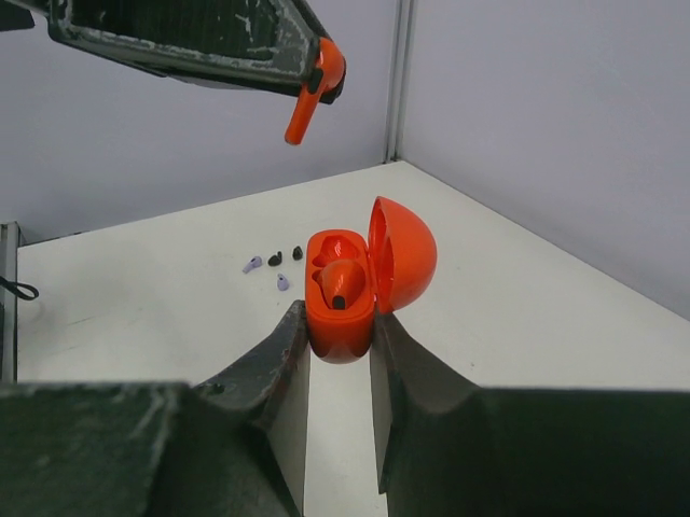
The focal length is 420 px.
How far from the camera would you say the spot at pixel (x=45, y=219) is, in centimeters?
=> Depth: 67.2 cm.
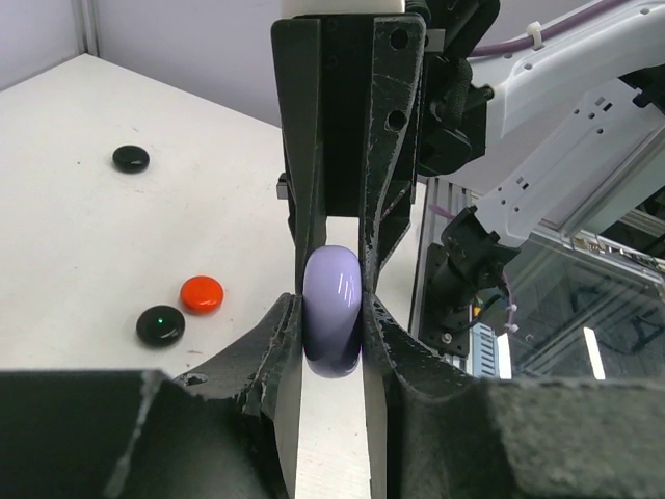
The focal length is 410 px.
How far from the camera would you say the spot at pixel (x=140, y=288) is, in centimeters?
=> Depth: 47.0 cm.
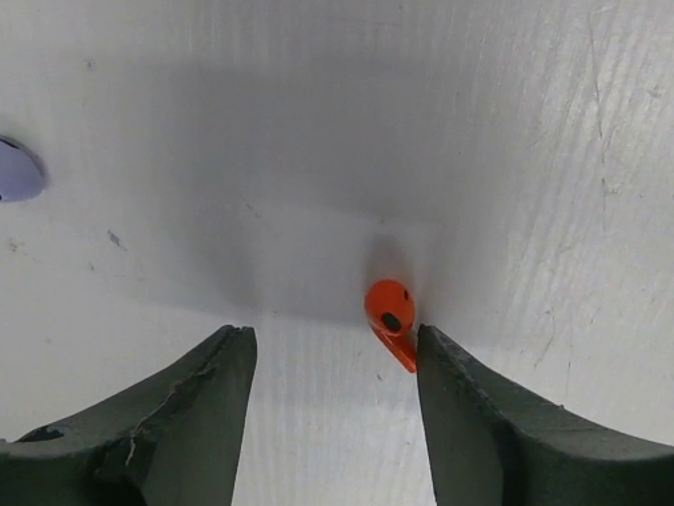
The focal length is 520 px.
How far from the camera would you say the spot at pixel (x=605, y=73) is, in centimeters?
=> Depth: 11.7 cm.
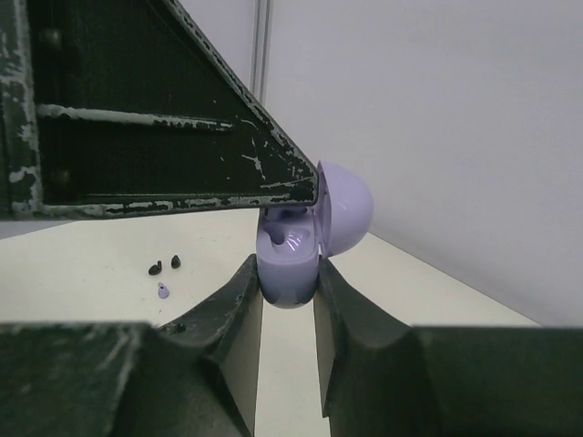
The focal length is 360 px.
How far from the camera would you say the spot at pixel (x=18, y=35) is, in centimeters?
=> Depth: 6.8 cm.
